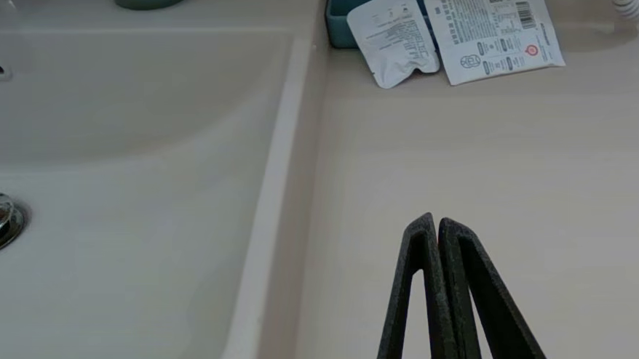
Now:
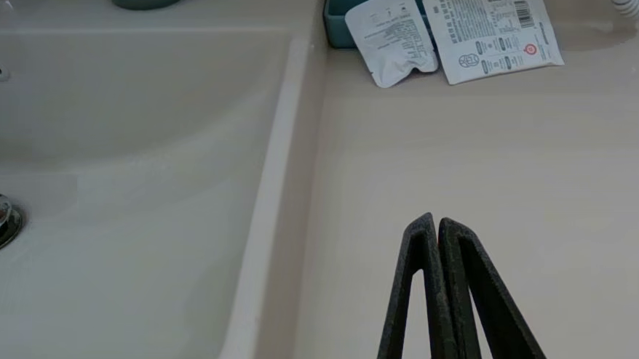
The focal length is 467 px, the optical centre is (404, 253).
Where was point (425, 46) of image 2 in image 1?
[427, 47]
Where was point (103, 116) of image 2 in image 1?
[105, 116]
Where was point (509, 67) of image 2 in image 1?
[511, 68]
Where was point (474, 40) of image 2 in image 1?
[476, 41]
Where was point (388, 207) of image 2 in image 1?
[389, 207]
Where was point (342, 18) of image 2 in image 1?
[344, 18]
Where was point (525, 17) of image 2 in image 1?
[527, 18]
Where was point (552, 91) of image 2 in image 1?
[554, 92]
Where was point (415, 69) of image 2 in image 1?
[416, 70]
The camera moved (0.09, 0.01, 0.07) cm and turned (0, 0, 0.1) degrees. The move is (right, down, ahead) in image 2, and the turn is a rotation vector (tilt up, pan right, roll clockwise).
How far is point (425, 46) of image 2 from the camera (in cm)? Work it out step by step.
In image 1: (427, 47)
Lens distortion: small
Corrected for the turn = (427, 47) rotated by (0, 0, -0.1) degrees = (427, 47)
Disparity in x = 427 - 425 = 2 px, too small to triangulate
Depth by eye: about 42.6 cm
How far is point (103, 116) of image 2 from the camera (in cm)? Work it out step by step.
In image 1: (105, 116)
Lens distortion: small
Corrected for the turn = (105, 116) rotated by (0, 0, -0.1) degrees = (105, 117)
Disparity in x = 105 - 103 = 2 px, too small to triangulate
Depth by eye: about 42.0 cm
